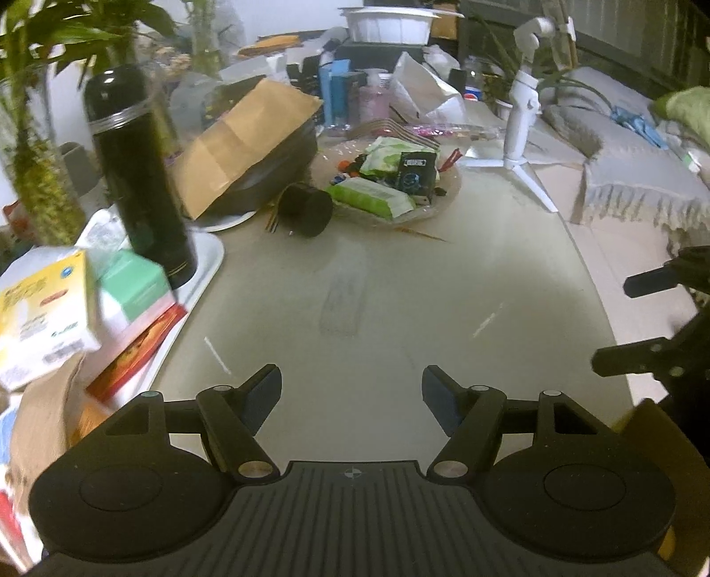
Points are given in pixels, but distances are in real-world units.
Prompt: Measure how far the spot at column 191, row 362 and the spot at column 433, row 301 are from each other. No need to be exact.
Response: The Euclidean distance from the spot at column 191, row 362 to the spot at column 433, row 301 measures 23 cm.

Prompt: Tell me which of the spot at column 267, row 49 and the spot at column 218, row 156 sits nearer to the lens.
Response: Of the spot at column 267, row 49 and the spot at column 218, row 156, the one in front from the camera's view is the spot at column 218, row 156.

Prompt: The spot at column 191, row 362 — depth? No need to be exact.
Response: The picture puts the spot at column 191, row 362 at a depth of 27 cm.

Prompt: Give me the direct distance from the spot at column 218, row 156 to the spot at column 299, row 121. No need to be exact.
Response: A string stretched from the spot at column 218, row 156 to the spot at column 299, row 121 would measure 10 cm.

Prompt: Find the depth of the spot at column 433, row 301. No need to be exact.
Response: The camera depth at the spot at column 433, row 301 is 31 cm.

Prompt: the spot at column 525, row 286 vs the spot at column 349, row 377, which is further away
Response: Measured from the camera, the farther of the spot at column 525, row 286 and the spot at column 349, row 377 is the spot at column 525, row 286.

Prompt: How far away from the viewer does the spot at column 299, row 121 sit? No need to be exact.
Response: In this image, the depth of the spot at column 299, row 121 is roughly 33 cm.

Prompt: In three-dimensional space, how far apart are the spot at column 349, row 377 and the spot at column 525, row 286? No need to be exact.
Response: Straight-line distance, the spot at column 349, row 377 to the spot at column 525, row 286: 22 cm.

